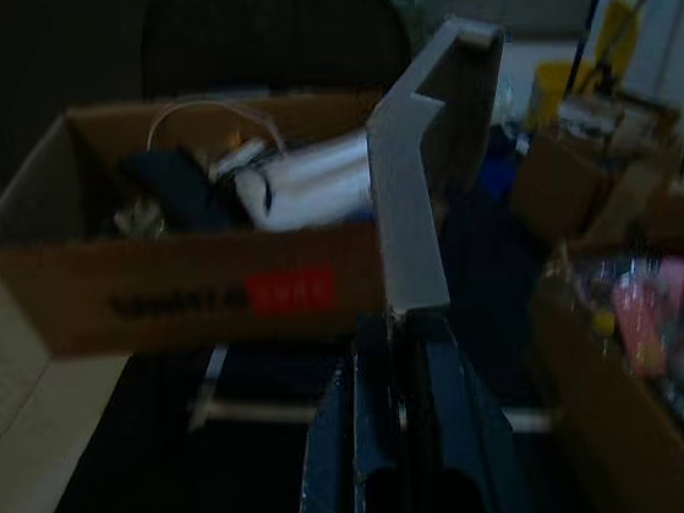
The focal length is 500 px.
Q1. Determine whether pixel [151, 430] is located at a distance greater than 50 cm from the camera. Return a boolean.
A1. true

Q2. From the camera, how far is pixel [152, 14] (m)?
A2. 0.750 m.

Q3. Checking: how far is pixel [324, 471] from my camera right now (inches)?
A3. It's about 2.7 in away.

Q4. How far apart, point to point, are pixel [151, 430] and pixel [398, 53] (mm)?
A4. roughly 791 mm

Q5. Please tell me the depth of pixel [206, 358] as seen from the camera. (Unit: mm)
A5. I'd say 1062 mm.

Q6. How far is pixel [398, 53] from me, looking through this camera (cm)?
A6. That's 71.9 cm.

